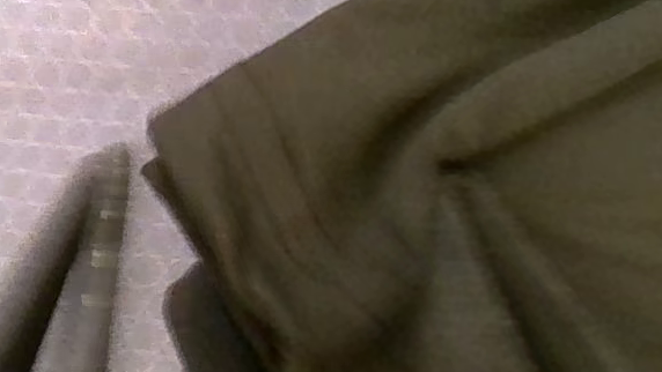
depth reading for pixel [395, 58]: 113 millimetres
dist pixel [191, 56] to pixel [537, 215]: 100 millimetres
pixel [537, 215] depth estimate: 112 millimetres
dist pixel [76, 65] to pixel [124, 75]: 13 millimetres
